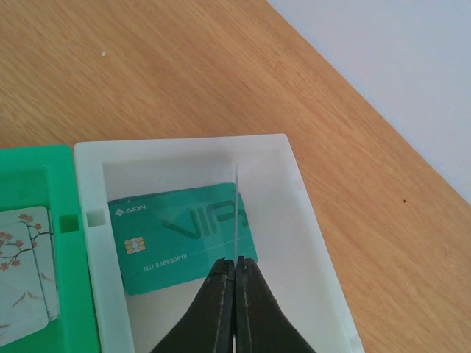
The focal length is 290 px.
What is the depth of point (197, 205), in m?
0.20
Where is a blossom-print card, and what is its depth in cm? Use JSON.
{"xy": [22, 272], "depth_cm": 14.0}
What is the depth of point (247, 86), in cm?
29.6
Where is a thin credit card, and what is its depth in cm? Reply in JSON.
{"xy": [236, 213], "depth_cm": 20.3}
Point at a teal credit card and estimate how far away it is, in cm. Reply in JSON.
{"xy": [179, 235], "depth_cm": 18.5}
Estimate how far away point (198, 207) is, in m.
0.20
